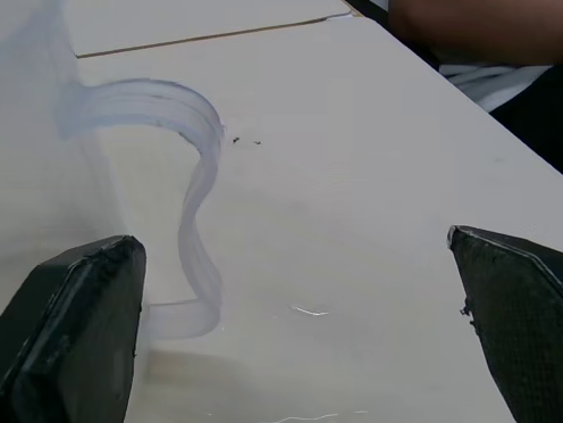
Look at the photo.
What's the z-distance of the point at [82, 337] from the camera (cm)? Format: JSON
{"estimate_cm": 6}

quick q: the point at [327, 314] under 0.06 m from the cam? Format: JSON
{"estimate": false}

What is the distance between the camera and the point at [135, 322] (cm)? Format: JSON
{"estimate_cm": 9}

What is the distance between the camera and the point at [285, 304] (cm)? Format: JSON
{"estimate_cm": 14}

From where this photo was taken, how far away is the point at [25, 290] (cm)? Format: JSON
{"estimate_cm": 6}

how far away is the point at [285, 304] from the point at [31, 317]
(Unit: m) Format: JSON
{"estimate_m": 0.09}

